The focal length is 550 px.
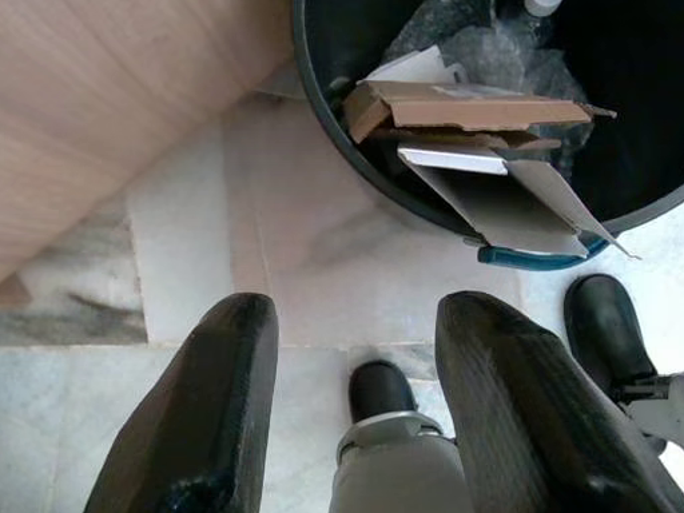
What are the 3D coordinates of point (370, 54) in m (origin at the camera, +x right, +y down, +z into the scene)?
(0.027, -0.194, 0.527)

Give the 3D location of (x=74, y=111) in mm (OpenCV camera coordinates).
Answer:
(-190, -103, 377)

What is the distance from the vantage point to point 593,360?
0.589 metres

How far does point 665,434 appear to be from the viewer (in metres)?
0.474

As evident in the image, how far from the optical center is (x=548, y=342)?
7.4 cm

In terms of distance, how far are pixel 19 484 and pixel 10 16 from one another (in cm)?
57.4

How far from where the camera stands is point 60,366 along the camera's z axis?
63.0 cm

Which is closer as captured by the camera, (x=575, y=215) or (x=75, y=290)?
(x=575, y=215)

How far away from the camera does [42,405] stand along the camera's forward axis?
2.062 feet

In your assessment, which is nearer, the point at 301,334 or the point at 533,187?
the point at 533,187

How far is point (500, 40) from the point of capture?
1.634ft

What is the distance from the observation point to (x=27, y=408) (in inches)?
24.79

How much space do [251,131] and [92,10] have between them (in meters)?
0.329

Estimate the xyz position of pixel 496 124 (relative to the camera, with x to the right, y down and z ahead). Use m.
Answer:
(0.089, -0.076, 0.318)

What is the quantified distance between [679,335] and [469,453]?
2.030 ft

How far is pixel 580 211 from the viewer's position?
0.278m

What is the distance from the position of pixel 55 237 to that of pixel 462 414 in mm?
569

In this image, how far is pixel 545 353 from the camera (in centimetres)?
7.1

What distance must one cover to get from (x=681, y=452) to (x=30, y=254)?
0.723 m

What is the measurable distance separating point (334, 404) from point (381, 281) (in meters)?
0.150

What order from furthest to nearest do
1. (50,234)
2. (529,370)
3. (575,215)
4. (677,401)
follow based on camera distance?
(50,234) → (677,401) → (575,215) → (529,370)

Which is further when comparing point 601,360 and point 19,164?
point 601,360

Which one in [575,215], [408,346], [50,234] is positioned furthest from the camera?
[408,346]
